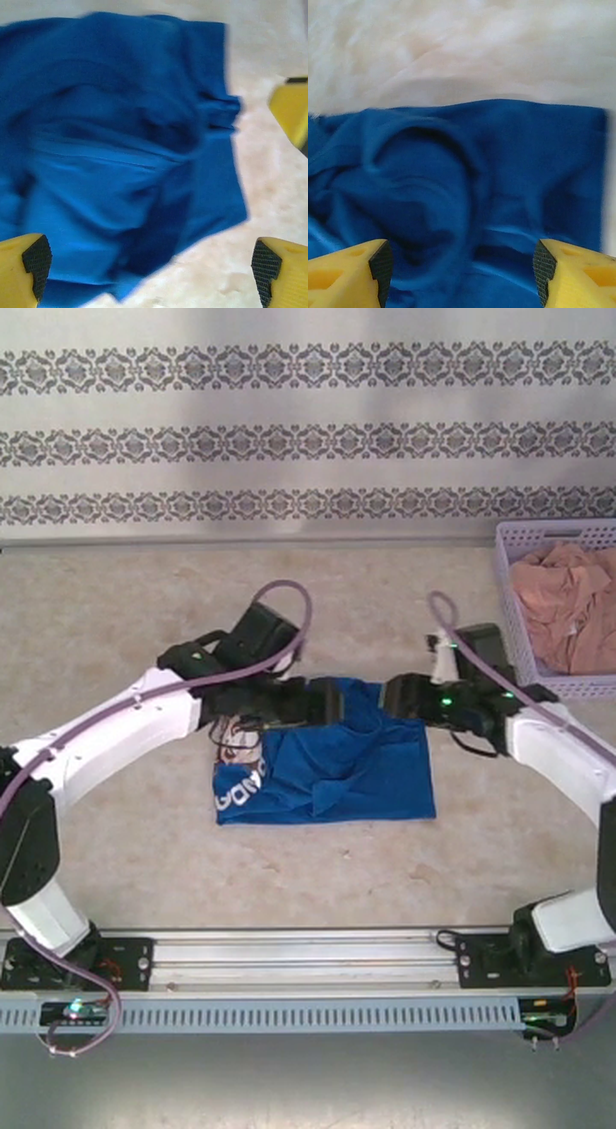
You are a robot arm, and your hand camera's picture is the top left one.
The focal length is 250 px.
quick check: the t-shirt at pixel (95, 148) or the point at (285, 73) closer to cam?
the t-shirt at pixel (95, 148)
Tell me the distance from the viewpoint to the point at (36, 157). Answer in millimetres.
156 millimetres
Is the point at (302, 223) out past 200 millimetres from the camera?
yes
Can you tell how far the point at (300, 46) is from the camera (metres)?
0.350 metres
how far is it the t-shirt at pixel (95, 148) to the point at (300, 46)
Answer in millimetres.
338 millimetres
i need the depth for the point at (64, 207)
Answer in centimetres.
16.5 centimetres
